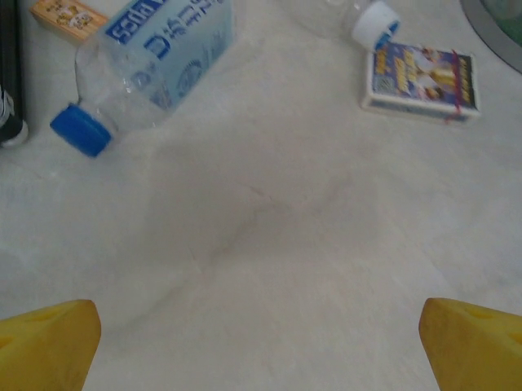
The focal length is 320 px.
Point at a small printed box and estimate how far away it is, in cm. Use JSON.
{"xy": [416, 81], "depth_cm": 24.6}
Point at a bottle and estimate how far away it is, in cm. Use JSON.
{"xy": [142, 63], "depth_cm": 19.2}
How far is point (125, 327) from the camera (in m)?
0.19
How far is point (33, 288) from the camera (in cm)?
19.7
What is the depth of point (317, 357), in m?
0.20
